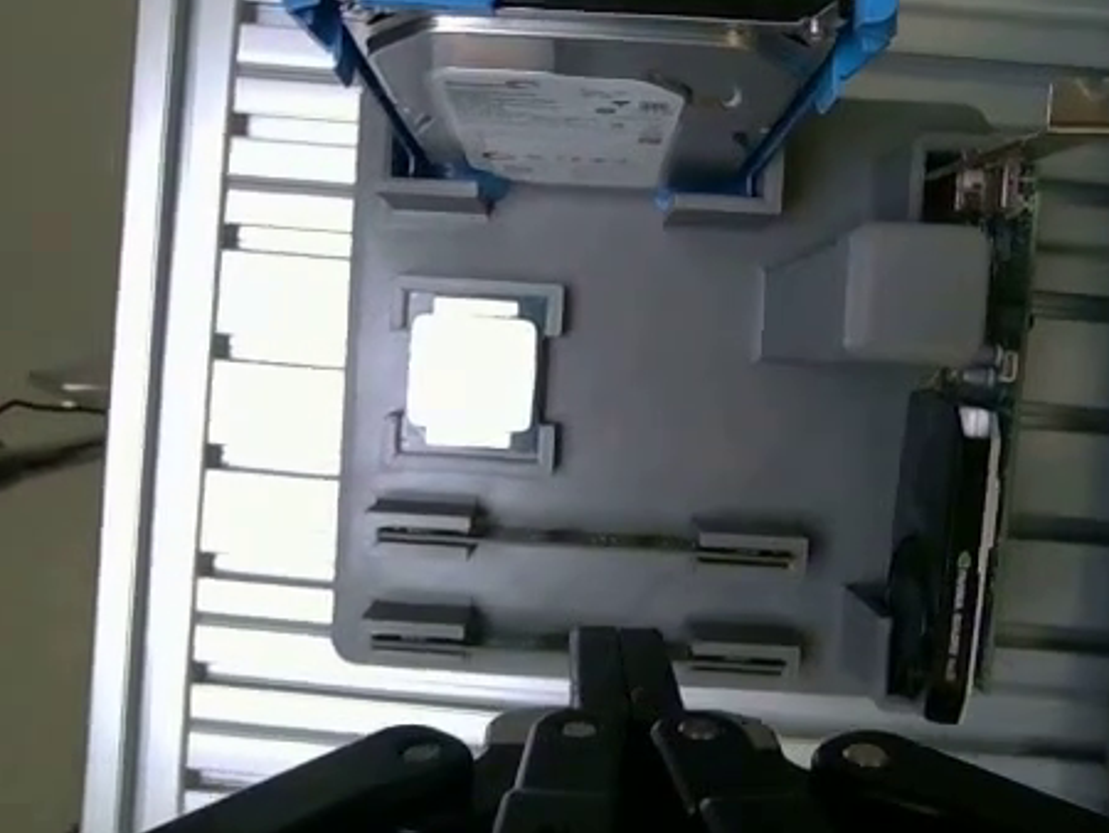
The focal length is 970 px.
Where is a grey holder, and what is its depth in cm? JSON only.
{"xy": [666, 373], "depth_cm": 33.6}
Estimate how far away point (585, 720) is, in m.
0.114
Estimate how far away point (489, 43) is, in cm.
19.8
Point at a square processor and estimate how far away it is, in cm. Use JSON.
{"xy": [474, 375], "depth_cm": 32.5}
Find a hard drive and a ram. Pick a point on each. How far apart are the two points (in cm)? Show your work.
Hard drive: at (597, 112), depth ≈ 24.0 cm
Ram: at (582, 538), depth ≈ 33.6 cm
Offset across the image ≈ 12.1 cm
Depth offset = 33.6 - 24.0 = 9.6 cm
Distance = sqrt(offset across the image^2 + depth offset^2) = sqrt(12.1^2 + 9.6^2) = 15.4 cm
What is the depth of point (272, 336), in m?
0.350
